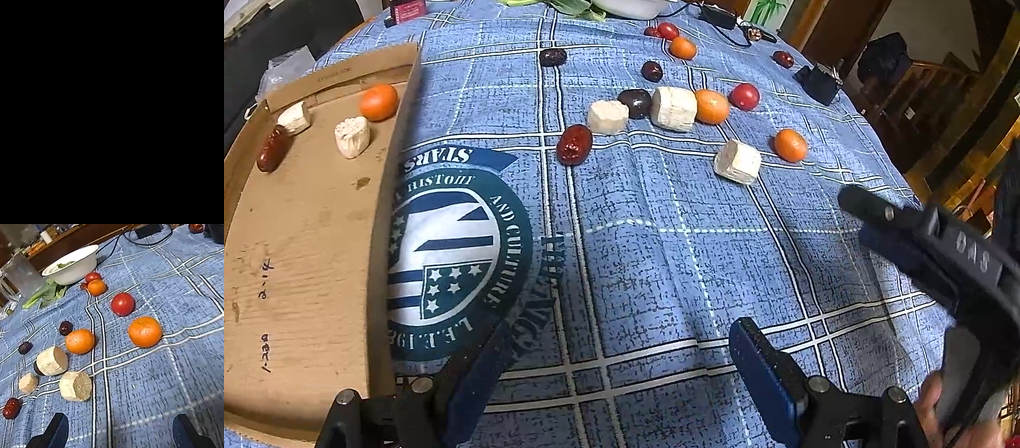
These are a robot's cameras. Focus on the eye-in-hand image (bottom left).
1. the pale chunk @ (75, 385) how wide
3.3 cm.
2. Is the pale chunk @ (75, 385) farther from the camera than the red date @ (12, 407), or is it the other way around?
The red date.
